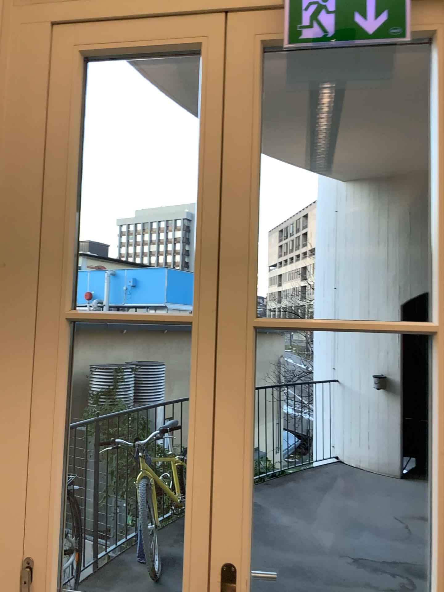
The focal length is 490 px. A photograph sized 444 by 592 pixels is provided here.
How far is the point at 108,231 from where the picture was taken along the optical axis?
244 centimetres

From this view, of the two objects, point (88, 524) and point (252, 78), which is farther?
point (88, 524)

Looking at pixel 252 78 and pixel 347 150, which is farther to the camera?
pixel 347 150

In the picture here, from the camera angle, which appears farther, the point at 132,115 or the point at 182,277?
the point at 182,277

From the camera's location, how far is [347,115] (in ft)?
13.6

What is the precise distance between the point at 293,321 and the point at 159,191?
6.98 ft

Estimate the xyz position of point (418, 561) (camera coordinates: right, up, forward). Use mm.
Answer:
(1361, -1877, 3395)

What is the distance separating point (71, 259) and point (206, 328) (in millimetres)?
459

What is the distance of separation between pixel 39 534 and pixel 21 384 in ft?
1.35

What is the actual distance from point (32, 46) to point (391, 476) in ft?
11.7

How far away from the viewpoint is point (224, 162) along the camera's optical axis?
1348mm

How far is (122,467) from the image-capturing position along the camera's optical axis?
265 cm

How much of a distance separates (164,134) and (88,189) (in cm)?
120

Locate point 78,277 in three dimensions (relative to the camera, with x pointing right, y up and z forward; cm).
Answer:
(-62, 5, 215)

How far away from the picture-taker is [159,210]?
126 inches

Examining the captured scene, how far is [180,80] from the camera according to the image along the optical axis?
11.2 feet

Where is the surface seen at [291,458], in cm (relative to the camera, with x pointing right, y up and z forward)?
(38, -91, 267)

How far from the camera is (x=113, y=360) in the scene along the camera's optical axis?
252 centimetres

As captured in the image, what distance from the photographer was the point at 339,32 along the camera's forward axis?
1.26 meters

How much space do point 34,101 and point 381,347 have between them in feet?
9.53

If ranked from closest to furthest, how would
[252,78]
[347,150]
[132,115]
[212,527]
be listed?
[212,527] < [252,78] < [132,115] < [347,150]

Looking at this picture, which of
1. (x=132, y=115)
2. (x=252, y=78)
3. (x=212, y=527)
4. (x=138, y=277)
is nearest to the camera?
(x=212, y=527)

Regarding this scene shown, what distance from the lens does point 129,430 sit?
9.01ft
